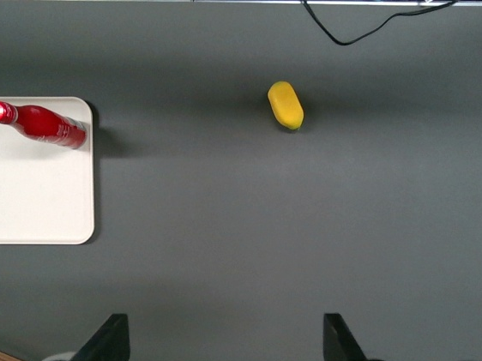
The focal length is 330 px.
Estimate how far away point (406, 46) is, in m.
0.599
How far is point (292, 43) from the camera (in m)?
0.597
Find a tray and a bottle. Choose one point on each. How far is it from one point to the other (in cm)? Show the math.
Tray: pixel (28, 188), depth ~ 60.7 cm
Bottle: pixel (34, 122), depth ~ 47.0 cm
Gap across the image ~ 13.1 cm
Depth gap = 60.7 - 47.0 = 13.7 cm
Straight-line distance = sqrt(gap across the image**2 + depth gap**2) = sqrt(13.1**2 + 13.7**2) = 19.0 cm
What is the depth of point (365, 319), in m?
0.624
